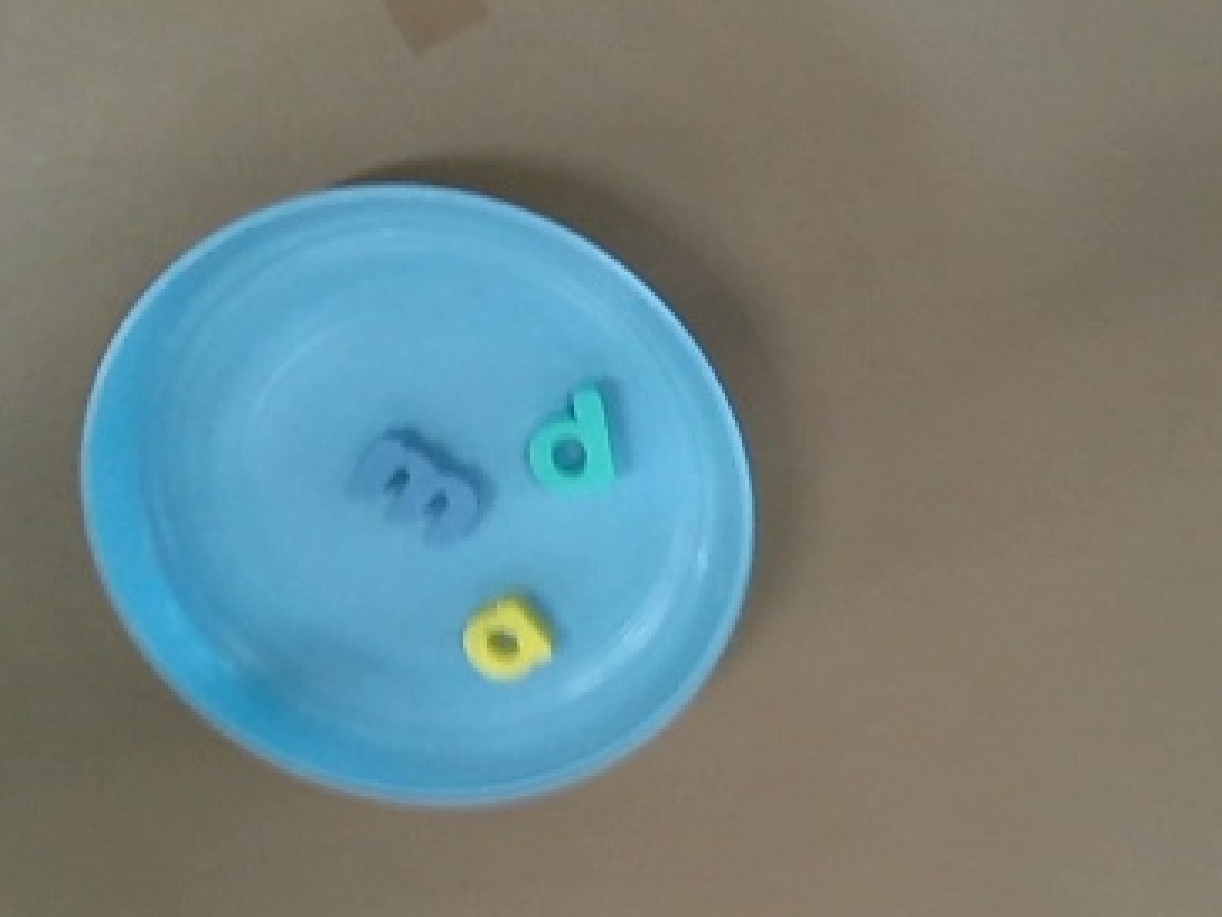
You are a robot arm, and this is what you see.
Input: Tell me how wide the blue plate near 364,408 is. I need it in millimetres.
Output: Around 196mm, I'd say.
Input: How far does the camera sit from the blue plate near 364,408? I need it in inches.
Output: Roughly 15.3in.
